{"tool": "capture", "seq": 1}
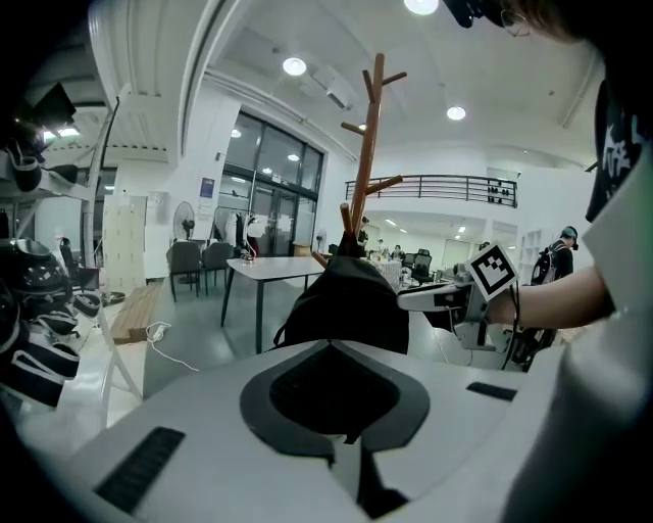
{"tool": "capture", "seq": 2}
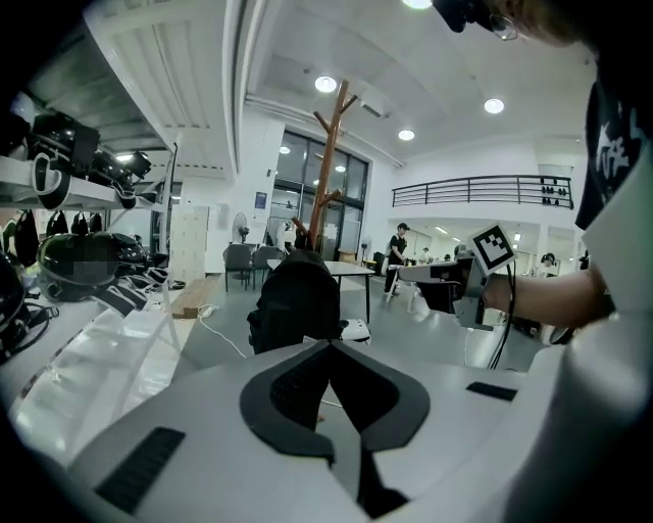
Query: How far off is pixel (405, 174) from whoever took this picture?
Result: Measured from the camera, pixel (405, 174) is 5.61 metres away.
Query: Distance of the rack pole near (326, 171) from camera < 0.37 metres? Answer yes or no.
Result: No.
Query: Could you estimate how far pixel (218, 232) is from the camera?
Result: From the viewpoint of this photo, pixel (218, 232) is 3.45 metres away.
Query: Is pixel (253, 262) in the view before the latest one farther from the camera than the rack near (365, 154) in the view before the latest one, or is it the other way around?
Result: Between pixel (253, 262) in the view before the latest one and the rack near (365, 154) in the view before the latest one, the more distant from the lens is pixel (253, 262) in the view before the latest one.
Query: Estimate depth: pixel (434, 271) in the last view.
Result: Pixel (434, 271) in the last view appears at a camera distance of 0.22 metres.
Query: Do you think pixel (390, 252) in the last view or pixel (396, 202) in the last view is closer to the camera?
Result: Measured from the camera, the closer of pixel (390, 252) in the last view and pixel (396, 202) in the last view is pixel (390, 252) in the last view.
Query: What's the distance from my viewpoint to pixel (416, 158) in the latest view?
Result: Pixel (416, 158) in the latest view appears at a camera distance of 5.05 metres.
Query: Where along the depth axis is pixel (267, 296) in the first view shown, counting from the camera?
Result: Pixel (267, 296) in the first view shown sits 2.40 metres from the camera.
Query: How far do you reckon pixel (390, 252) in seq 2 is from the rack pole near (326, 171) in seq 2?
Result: The segment joining pixel (390, 252) in seq 2 and the rack pole near (326, 171) in seq 2 has a length of 3.20 metres.
